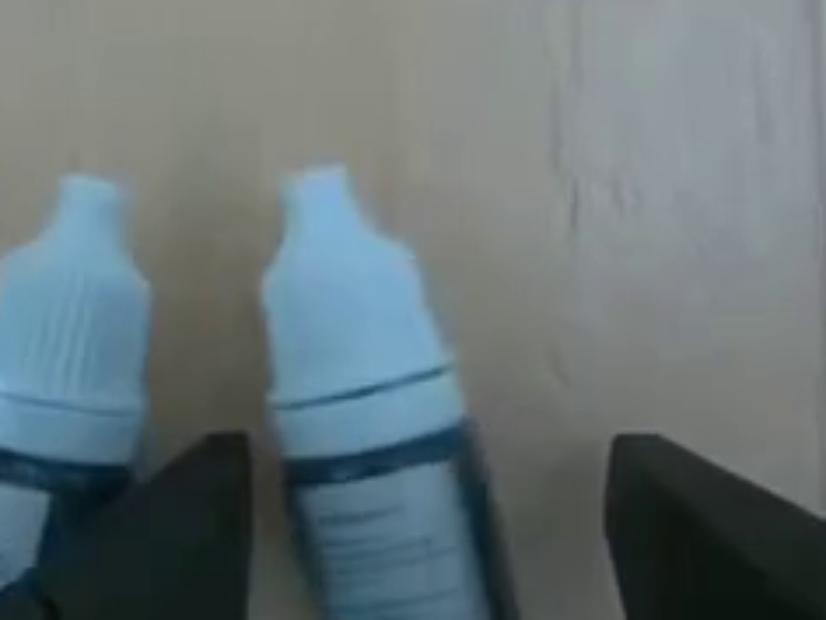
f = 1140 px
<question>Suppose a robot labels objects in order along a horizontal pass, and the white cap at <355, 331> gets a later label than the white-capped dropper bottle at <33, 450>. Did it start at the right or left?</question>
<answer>Left</answer>
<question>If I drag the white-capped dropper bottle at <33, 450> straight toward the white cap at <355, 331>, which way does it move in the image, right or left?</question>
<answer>Right</answer>
